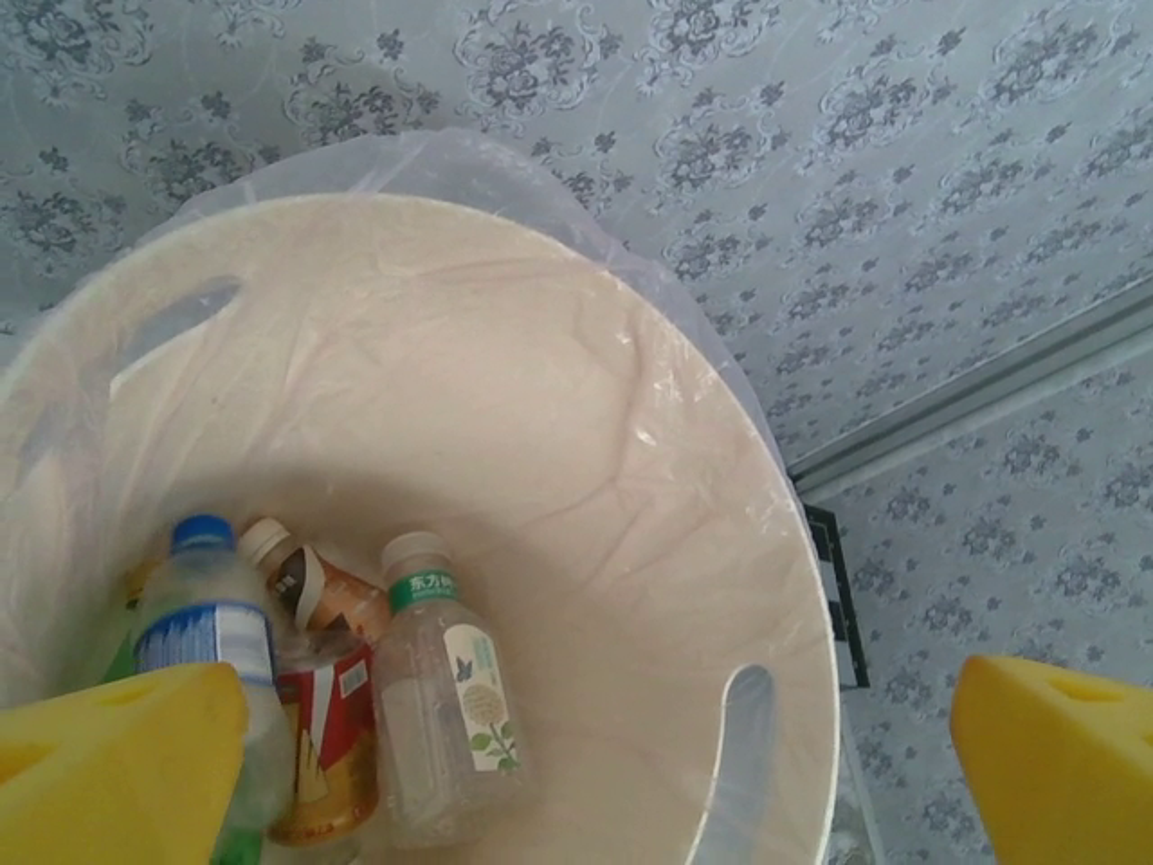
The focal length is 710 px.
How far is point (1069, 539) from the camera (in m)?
0.61
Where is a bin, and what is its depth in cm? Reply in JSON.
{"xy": [363, 364], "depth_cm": 31.3}
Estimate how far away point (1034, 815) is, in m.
0.08
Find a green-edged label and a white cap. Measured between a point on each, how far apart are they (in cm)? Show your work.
Green-edged label: pixel (426, 584), depth ≈ 38.1 cm
White cap: pixel (409, 545), depth ≈ 40.9 cm
Difference in the image plane ≈ 2.3 cm
Depth difference = 40.9 - 38.1 = 2.8 cm
Total distance = sqrt(difference in the image plane^2 + depth difference^2) = sqrt(2.3^2 + 2.8^2) = 3.6 cm
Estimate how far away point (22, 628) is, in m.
0.21
